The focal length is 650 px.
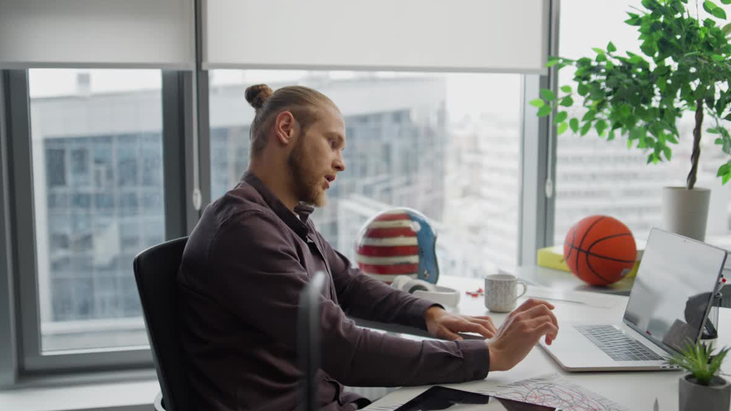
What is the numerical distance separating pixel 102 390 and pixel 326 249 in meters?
1.23

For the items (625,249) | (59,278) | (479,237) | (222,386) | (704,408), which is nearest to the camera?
(704,408)

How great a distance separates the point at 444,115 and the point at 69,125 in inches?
58.8

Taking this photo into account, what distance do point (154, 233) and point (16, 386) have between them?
0.74 metres

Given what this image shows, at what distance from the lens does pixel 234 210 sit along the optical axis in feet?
3.96

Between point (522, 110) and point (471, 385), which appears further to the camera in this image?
point (522, 110)

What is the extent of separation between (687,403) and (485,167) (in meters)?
1.91

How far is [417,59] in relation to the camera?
2576 mm

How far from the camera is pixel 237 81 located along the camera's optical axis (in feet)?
8.32

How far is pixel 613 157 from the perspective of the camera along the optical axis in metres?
2.96

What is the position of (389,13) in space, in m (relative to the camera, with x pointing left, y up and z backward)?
(-0.09, 0.75, -2.55)

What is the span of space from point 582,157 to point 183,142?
1731mm

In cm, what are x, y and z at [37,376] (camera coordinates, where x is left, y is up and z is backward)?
(124, -65, -242)

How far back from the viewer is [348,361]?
3.85ft

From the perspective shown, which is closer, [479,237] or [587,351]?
[587,351]

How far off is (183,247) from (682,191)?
184cm

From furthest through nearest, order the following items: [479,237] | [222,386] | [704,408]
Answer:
1. [479,237]
2. [222,386]
3. [704,408]

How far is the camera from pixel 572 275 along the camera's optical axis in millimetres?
2295

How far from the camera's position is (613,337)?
1472mm

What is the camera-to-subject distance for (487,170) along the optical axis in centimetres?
286

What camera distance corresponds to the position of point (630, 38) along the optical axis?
284 centimetres

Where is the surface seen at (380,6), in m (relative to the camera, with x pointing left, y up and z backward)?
(-0.06, 0.78, -2.54)
